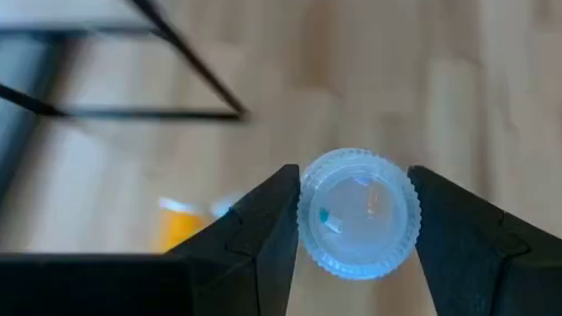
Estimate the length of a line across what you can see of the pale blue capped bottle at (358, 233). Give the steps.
True size ≈ 3.2 cm
Opposite edges: (358, 149), (358, 279)
Apparent size = 279 − 149 = 130 px
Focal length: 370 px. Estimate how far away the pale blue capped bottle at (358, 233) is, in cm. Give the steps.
Depth = focal length × true size ÷ apparent size = 370 × 3.2 ÷ 130 = 9.1 cm
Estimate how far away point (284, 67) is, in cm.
33.2
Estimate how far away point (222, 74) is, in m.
0.338
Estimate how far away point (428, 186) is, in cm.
8.9
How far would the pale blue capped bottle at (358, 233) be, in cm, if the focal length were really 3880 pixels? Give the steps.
Depth = focal length × true size ÷ apparent size = 3880 × 3.2 ÷ 130 = 95.5 cm
